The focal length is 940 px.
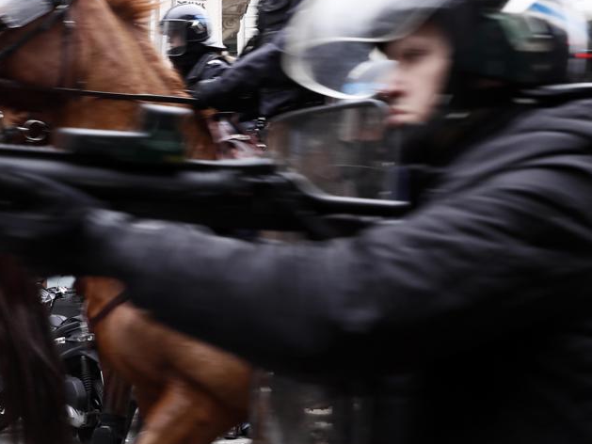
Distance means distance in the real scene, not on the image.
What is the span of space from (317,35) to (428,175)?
14.5 inches

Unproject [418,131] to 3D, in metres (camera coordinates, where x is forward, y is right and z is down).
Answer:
(1.26, 0.17, -0.12)

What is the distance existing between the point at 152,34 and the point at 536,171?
3.05 meters

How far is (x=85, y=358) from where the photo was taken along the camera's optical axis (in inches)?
340

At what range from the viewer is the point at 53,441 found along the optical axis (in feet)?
13.1

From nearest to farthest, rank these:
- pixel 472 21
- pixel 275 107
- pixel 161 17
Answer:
pixel 472 21 → pixel 275 107 → pixel 161 17

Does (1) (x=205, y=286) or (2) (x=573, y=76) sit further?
(2) (x=573, y=76)

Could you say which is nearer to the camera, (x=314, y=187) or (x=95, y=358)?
(x=314, y=187)

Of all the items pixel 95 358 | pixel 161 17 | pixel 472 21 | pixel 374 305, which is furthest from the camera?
pixel 95 358

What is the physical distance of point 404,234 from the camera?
1020mm

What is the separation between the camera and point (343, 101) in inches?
55.8

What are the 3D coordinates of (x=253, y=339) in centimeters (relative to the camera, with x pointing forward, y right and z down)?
(101, -4, 12)

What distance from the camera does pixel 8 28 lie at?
3.47 m

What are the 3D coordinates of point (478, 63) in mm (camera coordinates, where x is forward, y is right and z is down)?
(1195, 235, -205)

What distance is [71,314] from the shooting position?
33.2ft

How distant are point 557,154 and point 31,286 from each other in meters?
3.28

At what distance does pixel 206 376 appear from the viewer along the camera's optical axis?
9.99 ft

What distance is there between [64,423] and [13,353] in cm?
36

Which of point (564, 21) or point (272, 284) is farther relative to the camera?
point (564, 21)

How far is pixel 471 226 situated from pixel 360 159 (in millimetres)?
370

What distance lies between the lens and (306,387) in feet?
4.51

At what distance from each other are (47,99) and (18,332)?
1.00 m

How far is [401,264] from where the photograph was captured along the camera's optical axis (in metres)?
1.00
